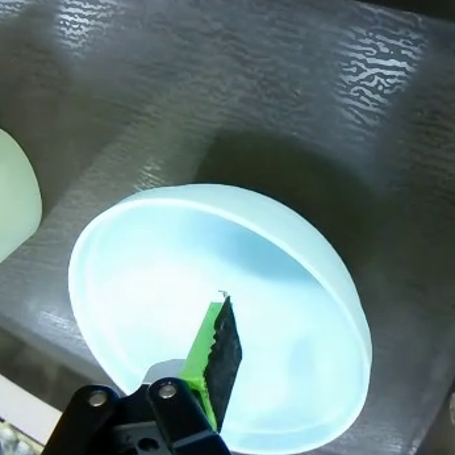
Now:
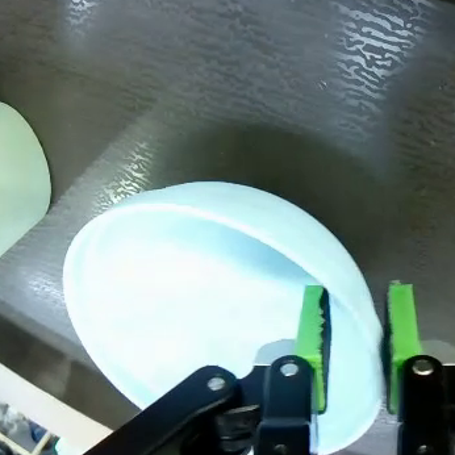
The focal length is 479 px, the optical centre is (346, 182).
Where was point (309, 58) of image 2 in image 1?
[283, 69]
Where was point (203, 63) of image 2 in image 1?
[189, 79]
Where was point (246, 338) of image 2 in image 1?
hidden
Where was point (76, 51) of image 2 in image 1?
[76, 73]
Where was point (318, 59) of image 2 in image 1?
[292, 70]
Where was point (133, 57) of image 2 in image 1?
[127, 75]
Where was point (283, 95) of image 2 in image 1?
[262, 104]
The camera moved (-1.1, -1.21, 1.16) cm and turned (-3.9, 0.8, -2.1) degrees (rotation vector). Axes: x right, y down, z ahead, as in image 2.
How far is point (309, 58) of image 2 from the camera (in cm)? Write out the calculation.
Match in image 1: (283, 69)
Lens distortion: small
With the camera's turn undone = (283, 69) rotated by (3.9, -0.8, 2.1) degrees = (280, 31)
Disparity in x = 280 - 309 = -29 px
Pixels from centre = 280 - 346 = -66 px
Depth = (focal length · move right - pixels from centre · move ahead) / disparity = (479 · (-1.1) - (-66) · 1.16) / (-29) = (-526.9 - (-76.56)) / (-29) = -450.34 / (-29) = 15.5 cm
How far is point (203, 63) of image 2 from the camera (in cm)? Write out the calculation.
Match in image 1: (189, 79)
Lens distortion: too large to triangulate
Depth by eye ≈ 15.6 cm
